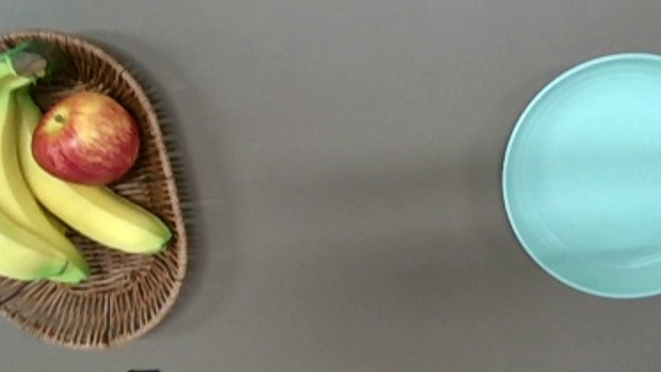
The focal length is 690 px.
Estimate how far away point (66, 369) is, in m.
0.643
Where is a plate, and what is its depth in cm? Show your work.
Location: (631, 172)
Opposite edges: (629, 54), (629, 296)
Size in the image = 296 - 54 = 242 px
Physical size ~ 19.7 cm
Depth = focal length * physical size / size in the image = 690 * 19.7 / 242 = 56.2 cm
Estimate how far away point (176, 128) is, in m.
0.589
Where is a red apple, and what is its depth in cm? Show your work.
Location: (84, 139)
Opposite edges: (85, 91), (85, 183)
Size in the image = 183 - 91 = 92 px
Physical size ~ 7.2 cm
Depth = focal length * physical size / size in the image = 690 * 7.2 / 92 = 54.0 cm
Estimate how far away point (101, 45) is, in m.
0.580
